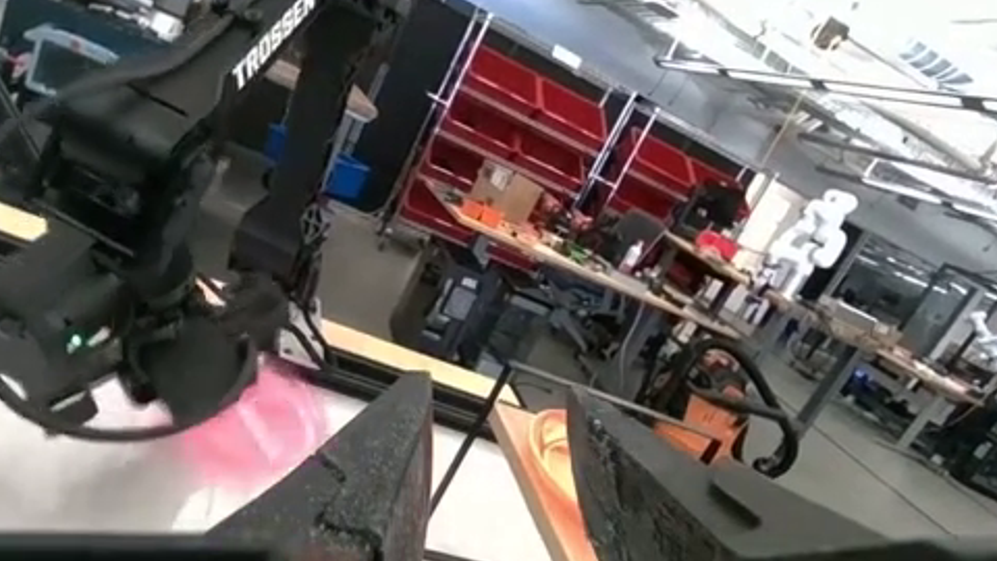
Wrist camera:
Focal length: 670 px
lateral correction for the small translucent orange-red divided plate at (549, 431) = right
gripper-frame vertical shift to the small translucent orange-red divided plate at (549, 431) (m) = 0.199 down
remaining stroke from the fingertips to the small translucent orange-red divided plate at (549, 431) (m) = 0.292
